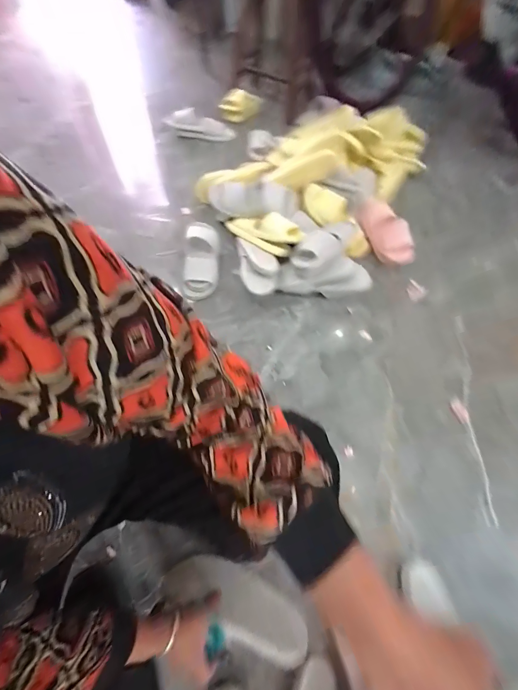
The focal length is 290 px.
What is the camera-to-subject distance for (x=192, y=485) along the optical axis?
314 millimetres

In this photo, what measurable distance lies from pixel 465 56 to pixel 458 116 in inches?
22.42

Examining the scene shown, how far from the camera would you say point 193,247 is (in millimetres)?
913

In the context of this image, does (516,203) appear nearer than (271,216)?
No

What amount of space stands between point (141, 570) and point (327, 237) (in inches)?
36.90

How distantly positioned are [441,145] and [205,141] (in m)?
1.212

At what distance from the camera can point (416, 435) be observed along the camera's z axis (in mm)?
730

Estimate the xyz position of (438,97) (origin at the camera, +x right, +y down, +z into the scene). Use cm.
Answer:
(85.0, -117.4, 136.2)

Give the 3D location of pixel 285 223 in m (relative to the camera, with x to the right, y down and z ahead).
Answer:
(0.082, -0.380, 0.901)

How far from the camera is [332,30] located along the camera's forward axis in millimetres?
1340

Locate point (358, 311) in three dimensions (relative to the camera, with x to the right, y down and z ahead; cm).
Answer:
(31.0, -10.6, 89.9)

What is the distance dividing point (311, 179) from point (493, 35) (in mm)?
1060

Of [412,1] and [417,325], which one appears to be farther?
[412,1]

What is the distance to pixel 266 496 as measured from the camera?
0.225m

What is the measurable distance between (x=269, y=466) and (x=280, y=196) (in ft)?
3.001

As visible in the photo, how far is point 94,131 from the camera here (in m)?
1.416

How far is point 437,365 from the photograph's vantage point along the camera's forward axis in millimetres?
776

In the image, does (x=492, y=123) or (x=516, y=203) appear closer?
(x=516, y=203)

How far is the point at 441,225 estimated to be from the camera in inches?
45.26

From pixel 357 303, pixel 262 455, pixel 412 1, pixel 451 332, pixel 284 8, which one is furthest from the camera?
pixel 412 1

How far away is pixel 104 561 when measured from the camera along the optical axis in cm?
56.9

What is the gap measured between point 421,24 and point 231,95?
3.618ft

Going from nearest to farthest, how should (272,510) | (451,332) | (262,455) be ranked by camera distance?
(272,510), (262,455), (451,332)
